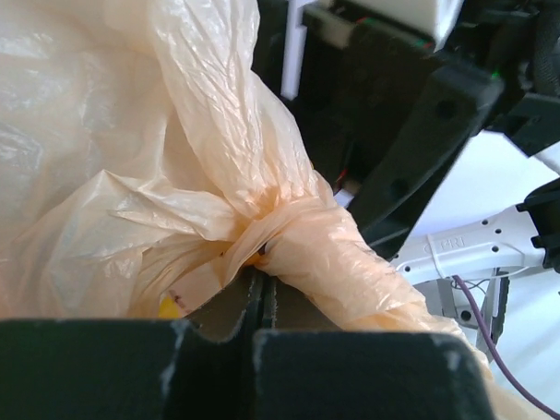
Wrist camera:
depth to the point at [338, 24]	147 mm.
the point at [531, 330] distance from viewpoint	1077 mm.
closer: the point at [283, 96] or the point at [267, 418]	The point at [267, 418].
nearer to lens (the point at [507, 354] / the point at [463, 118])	The point at [463, 118].
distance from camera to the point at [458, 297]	868 mm.
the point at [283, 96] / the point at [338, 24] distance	44 mm.
